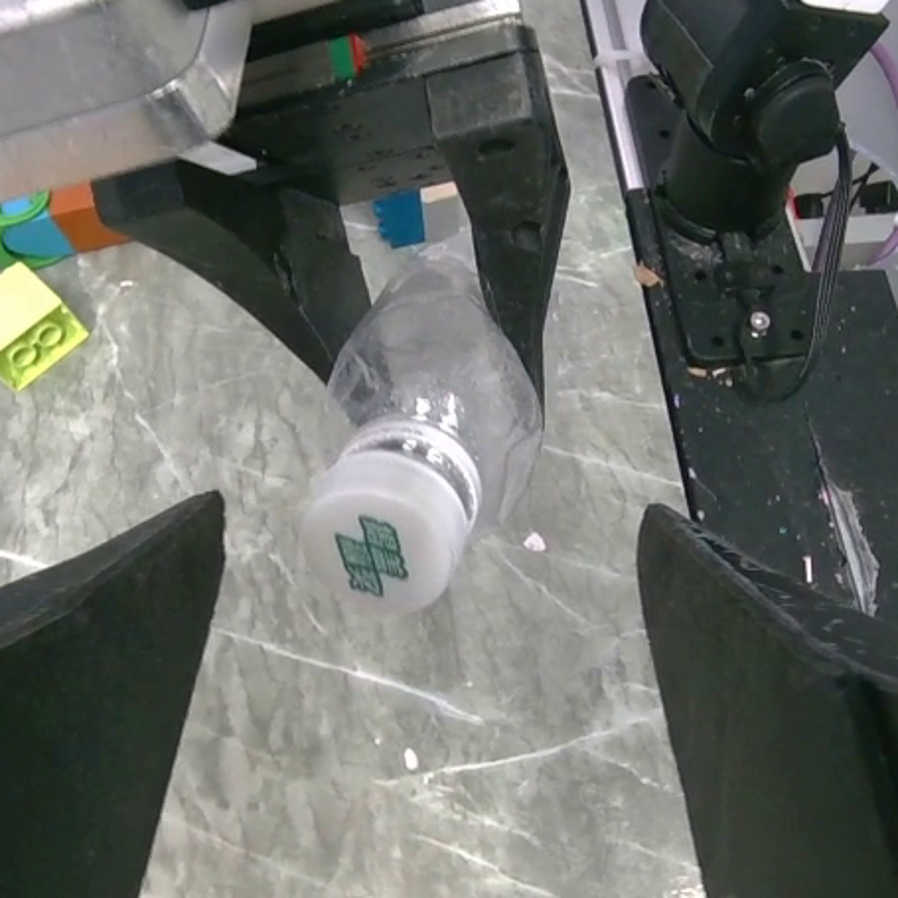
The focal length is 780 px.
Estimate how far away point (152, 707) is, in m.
0.12
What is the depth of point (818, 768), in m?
0.07
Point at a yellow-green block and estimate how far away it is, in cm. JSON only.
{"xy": [32, 330], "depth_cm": 38.5}
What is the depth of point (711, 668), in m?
0.11
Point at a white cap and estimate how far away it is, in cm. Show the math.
Position in the image: (387, 523)
Endpoints: (310, 504), (461, 558)
Size in the image = √((461 − 310)² + (558 − 504)²) = 160 px
Actual size ≈ 2.9 cm
Distance from the camera = focal length × actual size / size in the image = 780 × 2.9 / 160 = 14.1 cm
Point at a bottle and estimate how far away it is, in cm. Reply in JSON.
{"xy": [431, 385], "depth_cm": 17.0}
